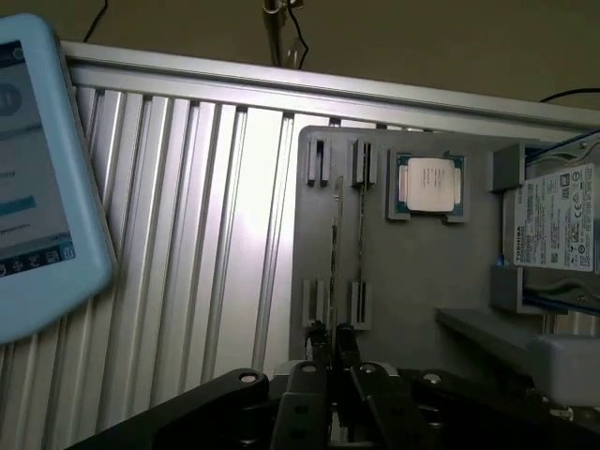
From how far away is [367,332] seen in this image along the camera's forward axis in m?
0.287

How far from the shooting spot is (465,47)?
119.4 cm

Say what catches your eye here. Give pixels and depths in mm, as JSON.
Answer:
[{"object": "shared holder", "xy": [412, 280], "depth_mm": 291}]

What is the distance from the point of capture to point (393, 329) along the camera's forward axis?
288mm

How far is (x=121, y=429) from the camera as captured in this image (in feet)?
0.249

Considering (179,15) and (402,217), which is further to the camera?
(179,15)

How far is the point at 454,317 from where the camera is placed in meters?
0.261

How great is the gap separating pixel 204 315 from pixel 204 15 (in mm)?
1205

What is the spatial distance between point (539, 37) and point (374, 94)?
126.5 centimetres

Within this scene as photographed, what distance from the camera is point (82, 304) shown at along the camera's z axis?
26.3 centimetres

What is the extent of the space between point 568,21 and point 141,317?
61.50 inches

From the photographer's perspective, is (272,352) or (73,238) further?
(272,352)

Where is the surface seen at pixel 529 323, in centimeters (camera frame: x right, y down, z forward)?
(18.4, 7.6, 29.2)

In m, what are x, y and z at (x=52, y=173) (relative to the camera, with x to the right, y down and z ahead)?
(-0.173, -0.039, 0.256)

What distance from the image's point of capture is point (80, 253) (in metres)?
0.255

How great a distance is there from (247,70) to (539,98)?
1.256 m

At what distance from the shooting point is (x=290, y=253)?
11.76 inches

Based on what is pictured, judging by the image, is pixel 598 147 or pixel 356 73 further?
pixel 356 73
